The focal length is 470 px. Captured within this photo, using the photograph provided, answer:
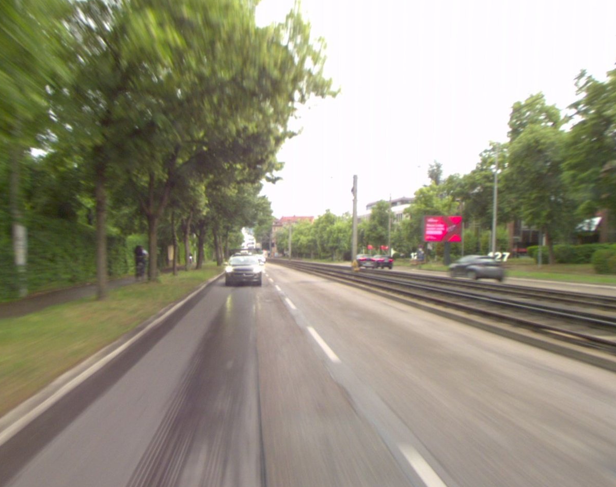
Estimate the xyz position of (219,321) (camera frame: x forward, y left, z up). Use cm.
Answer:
(1099, 219, -186)

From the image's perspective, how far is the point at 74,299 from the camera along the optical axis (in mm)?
13770

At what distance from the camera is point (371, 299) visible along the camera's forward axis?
1508 cm

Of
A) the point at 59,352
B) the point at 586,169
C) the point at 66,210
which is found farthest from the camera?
the point at 586,169

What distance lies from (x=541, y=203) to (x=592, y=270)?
21.3ft

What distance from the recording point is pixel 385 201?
77156 millimetres

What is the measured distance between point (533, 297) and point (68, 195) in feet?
52.0

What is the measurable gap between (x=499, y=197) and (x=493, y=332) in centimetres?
4151

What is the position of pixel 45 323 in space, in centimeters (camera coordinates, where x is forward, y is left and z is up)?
(876, 528, -159)

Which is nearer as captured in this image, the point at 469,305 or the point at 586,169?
the point at 469,305

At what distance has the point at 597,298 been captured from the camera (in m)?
16.1

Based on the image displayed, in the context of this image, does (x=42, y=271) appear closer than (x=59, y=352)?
No

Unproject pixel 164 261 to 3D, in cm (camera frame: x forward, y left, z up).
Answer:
(3959, 1272, -155)

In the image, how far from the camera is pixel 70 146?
906 cm

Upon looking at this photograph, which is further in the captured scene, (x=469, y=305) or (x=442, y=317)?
(x=469, y=305)

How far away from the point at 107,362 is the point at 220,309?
682 centimetres

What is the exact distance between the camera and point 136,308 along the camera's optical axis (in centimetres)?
1148

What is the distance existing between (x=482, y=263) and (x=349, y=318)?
56.0 ft

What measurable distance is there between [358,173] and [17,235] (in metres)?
26.7

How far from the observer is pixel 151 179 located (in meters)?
18.3

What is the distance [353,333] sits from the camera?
922cm

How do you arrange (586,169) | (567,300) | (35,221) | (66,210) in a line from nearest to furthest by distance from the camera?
(35,221)
(567,300)
(66,210)
(586,169)

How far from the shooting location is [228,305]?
14064mm
